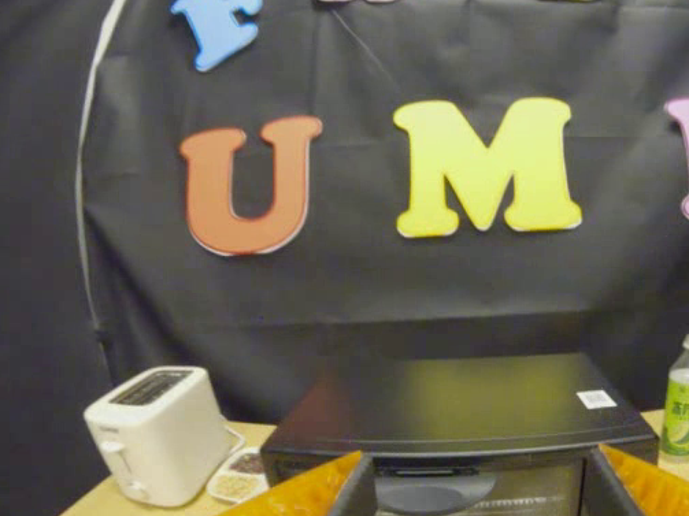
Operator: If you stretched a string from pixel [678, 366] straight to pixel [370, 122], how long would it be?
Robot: Estimated: 73.5 centimetres.
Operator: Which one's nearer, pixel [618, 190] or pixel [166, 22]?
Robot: Pixel [618, 190].
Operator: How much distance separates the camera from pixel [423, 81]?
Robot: Looks like 85.1 centimetres.
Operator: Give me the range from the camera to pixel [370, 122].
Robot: That's 86.6 centimetres.
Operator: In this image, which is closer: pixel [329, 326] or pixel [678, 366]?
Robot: It looks like pixel [678, 366] is nearer.
